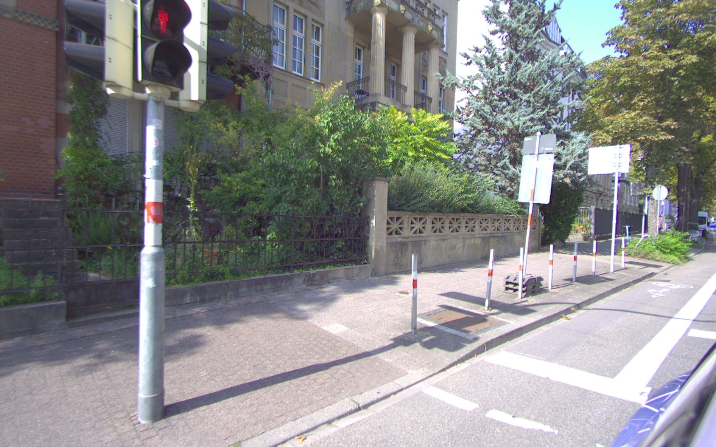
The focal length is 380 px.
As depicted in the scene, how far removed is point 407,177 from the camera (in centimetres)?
888

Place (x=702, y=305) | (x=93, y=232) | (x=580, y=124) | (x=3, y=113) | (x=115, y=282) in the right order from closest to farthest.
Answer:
(x=115, y=282), (x=93, y=232), (x=702, y=305), (x=3, y=113), (x=580, y=124)

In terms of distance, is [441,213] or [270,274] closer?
[270,274]

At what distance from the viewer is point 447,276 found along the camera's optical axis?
837 centimetres

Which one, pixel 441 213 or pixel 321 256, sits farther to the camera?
pixel 441 213

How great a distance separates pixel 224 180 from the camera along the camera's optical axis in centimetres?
789

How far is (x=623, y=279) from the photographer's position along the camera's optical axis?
9.30 m

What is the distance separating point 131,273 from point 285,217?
98.4 inches

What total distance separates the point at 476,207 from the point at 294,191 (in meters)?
6.84

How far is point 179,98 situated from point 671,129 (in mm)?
21357

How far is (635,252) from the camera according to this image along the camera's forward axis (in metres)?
15.5

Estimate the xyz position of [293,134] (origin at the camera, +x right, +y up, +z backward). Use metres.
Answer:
(-1.46, 1.95, -8.46)

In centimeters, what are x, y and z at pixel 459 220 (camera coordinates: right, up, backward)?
(287, 8, -1066)

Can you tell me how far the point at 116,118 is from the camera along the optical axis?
31.8 ft

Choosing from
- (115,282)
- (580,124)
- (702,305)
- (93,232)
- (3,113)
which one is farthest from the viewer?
(580,124)

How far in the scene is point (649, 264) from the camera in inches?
520

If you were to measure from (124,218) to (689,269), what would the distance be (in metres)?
15.9

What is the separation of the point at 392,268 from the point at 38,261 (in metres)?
6.36

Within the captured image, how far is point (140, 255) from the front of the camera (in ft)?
17.4

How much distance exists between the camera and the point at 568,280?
8.66 m

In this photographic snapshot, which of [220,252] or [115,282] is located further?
[220,252]

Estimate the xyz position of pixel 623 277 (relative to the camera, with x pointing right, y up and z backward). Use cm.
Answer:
(676, -132, -970)

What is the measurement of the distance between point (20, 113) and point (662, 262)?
19.6 metres
